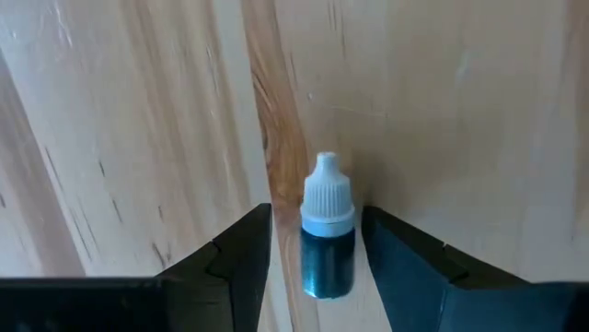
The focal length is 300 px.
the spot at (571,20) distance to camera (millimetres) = 88
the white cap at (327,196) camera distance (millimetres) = 95
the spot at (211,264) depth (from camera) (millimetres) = 64
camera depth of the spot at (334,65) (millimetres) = 97
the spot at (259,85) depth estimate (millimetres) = 101
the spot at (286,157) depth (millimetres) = 107
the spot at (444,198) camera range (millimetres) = 107
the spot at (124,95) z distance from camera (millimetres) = 106
